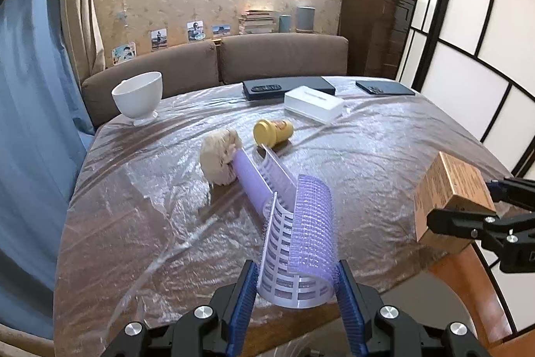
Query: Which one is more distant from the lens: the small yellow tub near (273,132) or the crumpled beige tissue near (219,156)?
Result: the small yellow tub
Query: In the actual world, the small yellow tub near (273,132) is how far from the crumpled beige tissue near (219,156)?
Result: My estimate is 8.0 cm.
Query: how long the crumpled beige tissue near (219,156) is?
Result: Estimated 5.4 cm.
